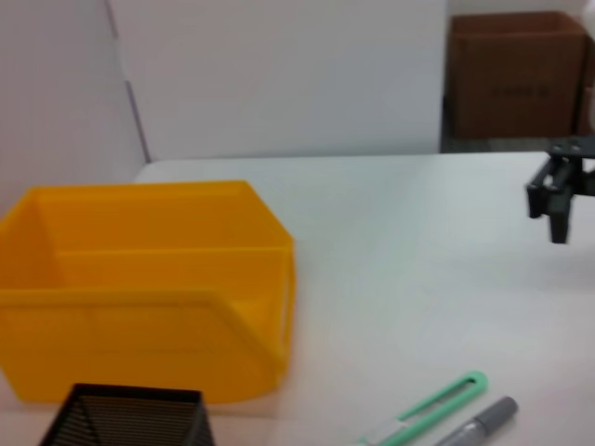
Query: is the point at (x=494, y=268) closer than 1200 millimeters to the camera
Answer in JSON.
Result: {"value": true}
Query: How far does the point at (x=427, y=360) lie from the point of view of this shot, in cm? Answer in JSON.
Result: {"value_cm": 44.4}
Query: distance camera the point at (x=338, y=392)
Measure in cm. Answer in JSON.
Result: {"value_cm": 42.4}
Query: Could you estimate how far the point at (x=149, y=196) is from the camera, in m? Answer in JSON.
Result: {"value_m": 0.466}
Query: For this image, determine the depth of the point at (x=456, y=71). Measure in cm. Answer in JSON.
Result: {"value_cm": 239.2}
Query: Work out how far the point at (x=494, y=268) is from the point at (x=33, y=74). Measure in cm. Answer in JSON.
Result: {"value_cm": 47.5}
